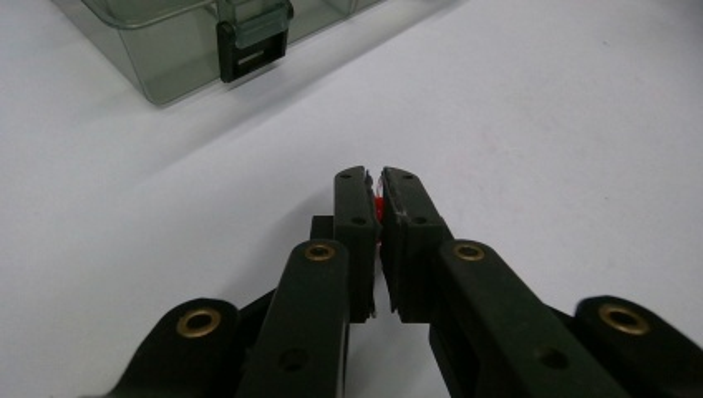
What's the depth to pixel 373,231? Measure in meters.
Somewhere near 0.076 meters.

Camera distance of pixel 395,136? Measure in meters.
It's roughly 0.136 meters from the lens.

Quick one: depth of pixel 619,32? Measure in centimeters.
Roughly 21.2 centimeters.

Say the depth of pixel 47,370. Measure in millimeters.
It's about 80 millimeters away.

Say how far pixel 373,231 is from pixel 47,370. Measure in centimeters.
Best guess: 8.0 centimeters.

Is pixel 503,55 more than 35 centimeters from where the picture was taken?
No.

